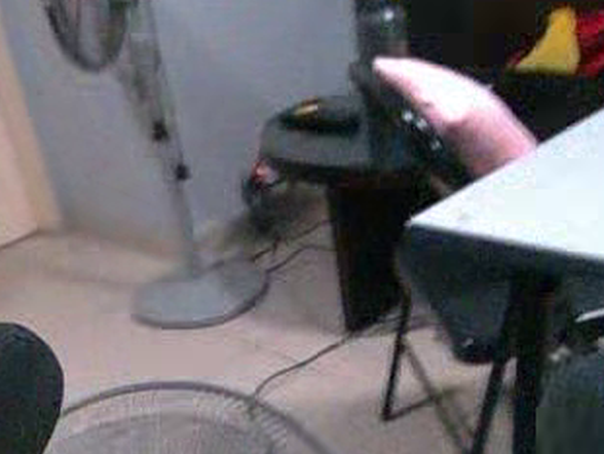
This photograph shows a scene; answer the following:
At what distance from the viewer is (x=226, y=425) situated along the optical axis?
728mm

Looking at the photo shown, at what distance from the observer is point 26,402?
0.085m

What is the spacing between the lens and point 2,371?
3.19 inches

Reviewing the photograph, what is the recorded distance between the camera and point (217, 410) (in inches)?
28.53

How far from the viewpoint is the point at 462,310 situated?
36.15 inches

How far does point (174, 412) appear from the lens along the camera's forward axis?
0.726 m
